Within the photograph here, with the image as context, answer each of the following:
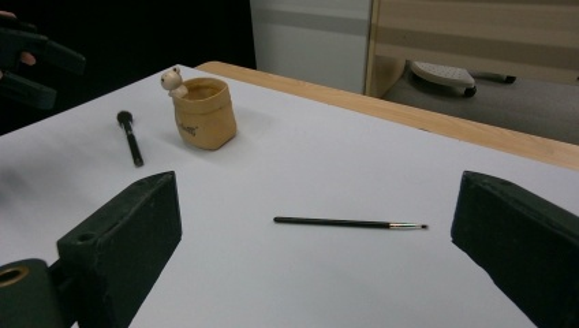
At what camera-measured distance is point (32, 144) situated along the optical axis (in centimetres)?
45.5

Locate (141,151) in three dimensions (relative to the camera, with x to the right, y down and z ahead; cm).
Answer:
(-21.1, -1.8, 42.2)

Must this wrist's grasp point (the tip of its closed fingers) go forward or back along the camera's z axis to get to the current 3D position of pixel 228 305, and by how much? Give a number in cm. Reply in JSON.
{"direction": "forward", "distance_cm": 12.7}

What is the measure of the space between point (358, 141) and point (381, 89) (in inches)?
57.89

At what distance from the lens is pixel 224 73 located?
673 mm

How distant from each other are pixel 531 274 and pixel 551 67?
57.62 inches

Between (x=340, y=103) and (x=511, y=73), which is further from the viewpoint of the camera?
(x=511, y=73)

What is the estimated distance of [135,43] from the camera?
1.244 metres

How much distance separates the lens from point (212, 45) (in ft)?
5.109

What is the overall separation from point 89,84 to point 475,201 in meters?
1.396

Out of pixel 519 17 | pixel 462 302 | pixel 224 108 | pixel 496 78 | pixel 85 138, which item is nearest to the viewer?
pixel 462 302

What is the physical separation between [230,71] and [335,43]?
100.5 centimetres

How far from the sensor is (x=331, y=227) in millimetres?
295

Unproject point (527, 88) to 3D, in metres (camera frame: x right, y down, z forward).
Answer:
(1.428, -0.452, 1.758)

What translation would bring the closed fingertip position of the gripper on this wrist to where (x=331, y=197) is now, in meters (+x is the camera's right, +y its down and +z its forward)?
(0.038, 0.031, 0.215)

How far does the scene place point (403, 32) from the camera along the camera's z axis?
1.352m

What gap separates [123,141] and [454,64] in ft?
4.510

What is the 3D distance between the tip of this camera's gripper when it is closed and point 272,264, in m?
0.177

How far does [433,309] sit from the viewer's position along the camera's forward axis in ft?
0.743

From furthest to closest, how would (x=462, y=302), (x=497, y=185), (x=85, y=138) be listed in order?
(x=85, y=138) → (x=462, y=302) → (x=497, y=185)

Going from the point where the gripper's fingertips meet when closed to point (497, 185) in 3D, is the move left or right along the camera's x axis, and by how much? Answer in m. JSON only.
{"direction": "right", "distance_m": 0.046}

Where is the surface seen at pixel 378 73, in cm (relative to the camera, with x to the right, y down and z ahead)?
(48.8, -49.1, 160.5)

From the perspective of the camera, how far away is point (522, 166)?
1.132 feet

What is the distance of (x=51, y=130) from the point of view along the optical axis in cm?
48.7

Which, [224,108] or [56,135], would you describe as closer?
[224,108]
